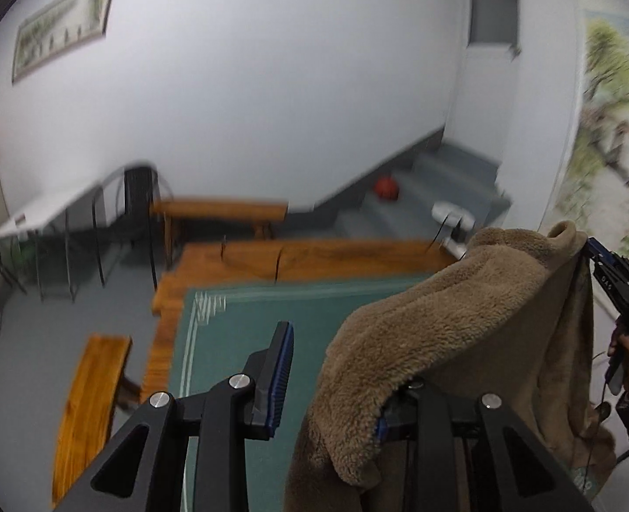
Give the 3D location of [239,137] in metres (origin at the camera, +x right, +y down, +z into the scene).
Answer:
(-0.519, -0.814, 1.674)

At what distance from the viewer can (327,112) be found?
171.1 centimetres

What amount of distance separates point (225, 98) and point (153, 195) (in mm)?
888

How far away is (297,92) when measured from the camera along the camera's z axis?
158.0 centimetres

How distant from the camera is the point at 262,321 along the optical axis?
0.539 meters

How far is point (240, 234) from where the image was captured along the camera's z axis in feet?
6.518

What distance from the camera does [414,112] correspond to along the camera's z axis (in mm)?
1818

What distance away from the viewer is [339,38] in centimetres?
139.3

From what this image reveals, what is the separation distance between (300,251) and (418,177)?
66.24 inches

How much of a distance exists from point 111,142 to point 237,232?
4.090 ft

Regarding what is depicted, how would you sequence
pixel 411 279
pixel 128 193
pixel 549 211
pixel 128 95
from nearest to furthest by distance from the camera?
pixel 411 279
pixel 549 211
pixel 128 95
pixel 128 193

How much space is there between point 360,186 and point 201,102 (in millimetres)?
1377

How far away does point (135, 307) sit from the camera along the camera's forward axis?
1.445 metres

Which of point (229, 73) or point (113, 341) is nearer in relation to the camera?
point (113, 341)

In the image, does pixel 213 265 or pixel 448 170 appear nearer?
pixel 213 265

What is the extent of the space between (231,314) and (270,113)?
1542 mm

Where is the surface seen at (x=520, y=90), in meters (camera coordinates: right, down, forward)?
(1.292, -1.064, 1.076)

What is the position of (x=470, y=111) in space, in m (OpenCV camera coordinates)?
(1.206, -1.138, 1.618)

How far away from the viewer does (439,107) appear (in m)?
1.823

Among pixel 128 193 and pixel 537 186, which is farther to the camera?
pixel 128 193

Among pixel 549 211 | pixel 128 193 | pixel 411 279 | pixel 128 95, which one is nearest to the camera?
pixel 411 279

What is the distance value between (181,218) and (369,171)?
149.6cm

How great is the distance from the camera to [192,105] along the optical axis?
1.468m
